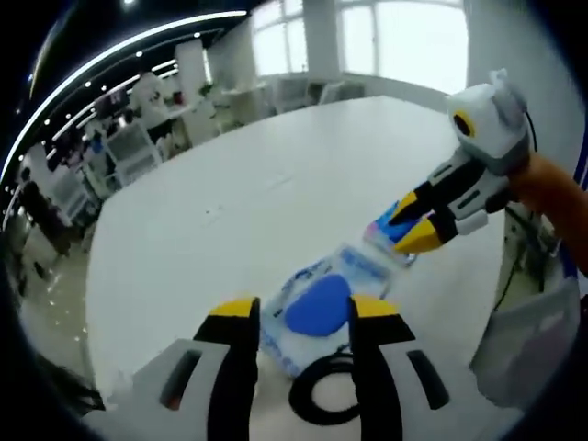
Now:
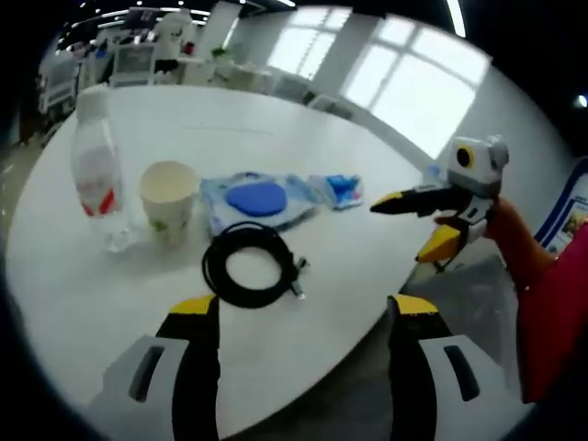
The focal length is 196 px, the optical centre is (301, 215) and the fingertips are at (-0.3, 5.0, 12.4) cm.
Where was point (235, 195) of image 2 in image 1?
[295, 317]
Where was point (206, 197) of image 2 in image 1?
[265, 338]
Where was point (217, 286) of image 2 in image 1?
[305, 415]
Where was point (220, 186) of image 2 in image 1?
[274, 313]
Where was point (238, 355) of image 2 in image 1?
out of view
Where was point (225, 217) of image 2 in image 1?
[295, 353]
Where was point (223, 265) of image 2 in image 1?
[310, 398]
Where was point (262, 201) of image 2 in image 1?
[327, 311]
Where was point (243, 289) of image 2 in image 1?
[332, 414]
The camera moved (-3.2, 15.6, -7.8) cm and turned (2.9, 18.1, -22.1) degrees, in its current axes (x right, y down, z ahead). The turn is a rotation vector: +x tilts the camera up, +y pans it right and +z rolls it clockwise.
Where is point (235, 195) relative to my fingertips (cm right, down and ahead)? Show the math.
Match in image 1: (295, 317)
Lens distortion: too large to triangulate
Depth by eye ≈ 29.0 cm
Right of the camera ≈ -10.2 cm
Down from the camera ≈ -3.1 cm
Offset = (right, down, depth) - fingertips = (-10.2, -3.1, 29.0) - (-0.3, 5.0, 12.4) = (-9.9, -8.1, 16.6) cm
Would the fingertips close on that exact spot? no
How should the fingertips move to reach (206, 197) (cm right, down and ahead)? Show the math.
Match in image 1: (265, 338)
Lens distortion: too large to triangulate
Depth by eye ≈ 24.1 cm
Right of the camera ≈ -12.8 cm
Down from the camera ≈ -2.4 cm
Offset = (right, down, depth) - fingertips = (-12.8, -2.4, 24.1) - (-0.3, 5.0, 12.4) = (-12.5, -7.4, 11.7) cm
Would the fingertips close on that exact spot? no
